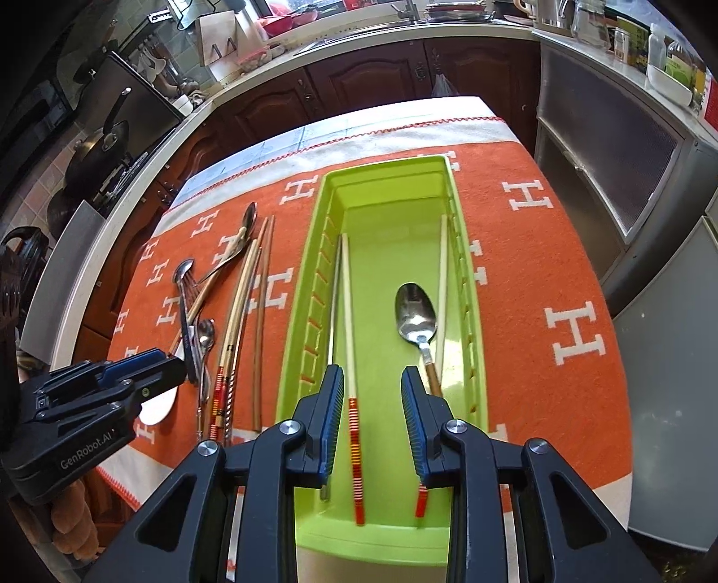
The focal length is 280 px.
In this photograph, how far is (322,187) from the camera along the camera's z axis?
23.4 centimetres

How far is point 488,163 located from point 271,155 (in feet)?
1.170

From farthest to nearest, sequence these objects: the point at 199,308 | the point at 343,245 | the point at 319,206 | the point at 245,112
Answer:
the point at 245,112, the point at 199,308, the point at 343,245, the point at 319,206

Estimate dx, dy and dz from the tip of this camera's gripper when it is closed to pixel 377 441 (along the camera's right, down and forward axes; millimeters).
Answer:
(3, 52, 39)

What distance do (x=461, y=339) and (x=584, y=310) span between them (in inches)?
4.20

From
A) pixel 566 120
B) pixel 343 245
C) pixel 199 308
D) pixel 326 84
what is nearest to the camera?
pixel 343 245

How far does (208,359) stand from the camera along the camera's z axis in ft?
0.785

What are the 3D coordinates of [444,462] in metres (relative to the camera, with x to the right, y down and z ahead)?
(0.020, 0.043, 0.066)

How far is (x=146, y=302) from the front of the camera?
324mm

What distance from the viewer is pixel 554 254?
19.5 cm

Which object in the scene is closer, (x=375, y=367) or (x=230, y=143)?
(x=375, y=367)

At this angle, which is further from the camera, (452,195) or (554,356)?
(452,195)

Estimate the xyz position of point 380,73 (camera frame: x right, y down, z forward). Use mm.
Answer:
(29, -724, 617)

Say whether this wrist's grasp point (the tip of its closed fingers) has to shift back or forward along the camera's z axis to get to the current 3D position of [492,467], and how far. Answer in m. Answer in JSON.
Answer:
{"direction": "back", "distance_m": 0.071}

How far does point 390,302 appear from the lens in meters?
0.213

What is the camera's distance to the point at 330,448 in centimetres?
7.8

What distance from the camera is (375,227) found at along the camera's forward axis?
0.830ft

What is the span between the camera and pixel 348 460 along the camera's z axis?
0.166 m

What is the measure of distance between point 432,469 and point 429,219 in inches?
8.67

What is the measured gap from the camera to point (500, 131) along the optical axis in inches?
11.37

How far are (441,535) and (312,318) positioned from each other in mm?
173

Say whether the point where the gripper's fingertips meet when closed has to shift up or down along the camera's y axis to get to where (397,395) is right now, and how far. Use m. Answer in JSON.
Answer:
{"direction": "down", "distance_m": 0.022}

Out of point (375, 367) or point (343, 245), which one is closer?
point (375, 367)

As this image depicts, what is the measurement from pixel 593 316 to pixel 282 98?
98.2 cm

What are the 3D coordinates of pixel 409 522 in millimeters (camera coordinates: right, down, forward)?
(24, 138, 136)

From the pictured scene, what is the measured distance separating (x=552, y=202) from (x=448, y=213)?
0.379 feet

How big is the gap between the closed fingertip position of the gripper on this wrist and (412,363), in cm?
6.4
